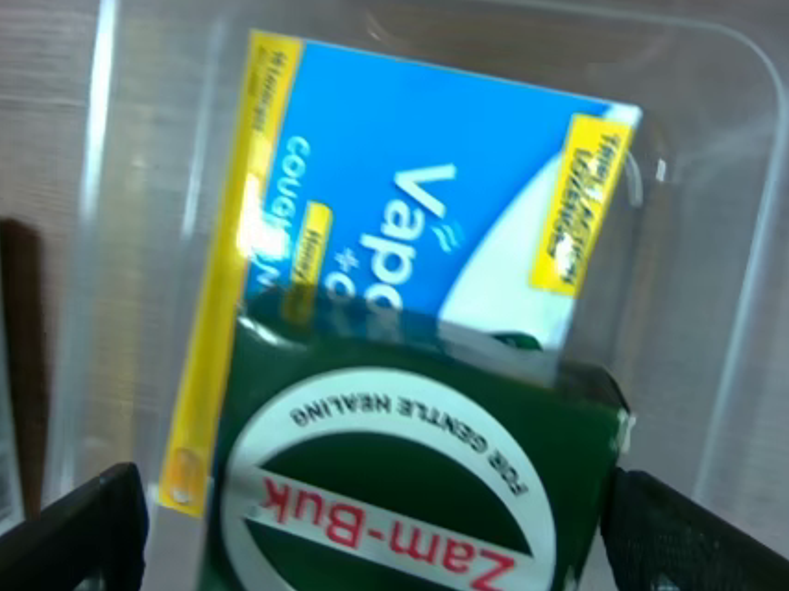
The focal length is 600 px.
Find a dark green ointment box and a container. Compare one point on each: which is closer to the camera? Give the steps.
Dark green ointment box: pixel (414, 468), depth: about 9.5 cm
Container: pixel (778, 48), depth: about 17.7 cm
Compare the depths: 9.5 < 17.7
Closer: dark green ointment box
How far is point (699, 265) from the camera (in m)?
0.186
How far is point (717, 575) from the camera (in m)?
0.066
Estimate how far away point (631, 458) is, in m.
0.194
